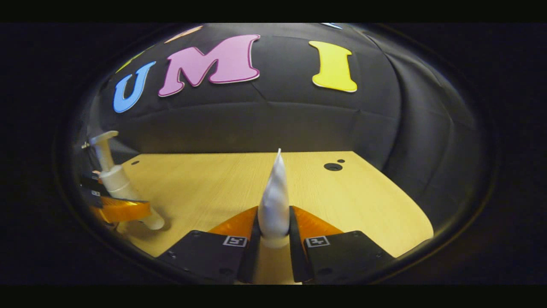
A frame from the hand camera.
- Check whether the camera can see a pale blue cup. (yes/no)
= no
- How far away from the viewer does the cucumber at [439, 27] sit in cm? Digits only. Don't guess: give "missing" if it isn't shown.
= missing
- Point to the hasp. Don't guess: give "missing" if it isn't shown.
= missing
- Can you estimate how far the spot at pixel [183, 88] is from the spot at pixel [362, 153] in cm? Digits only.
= 84.8
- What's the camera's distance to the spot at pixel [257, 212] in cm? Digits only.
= 13.0
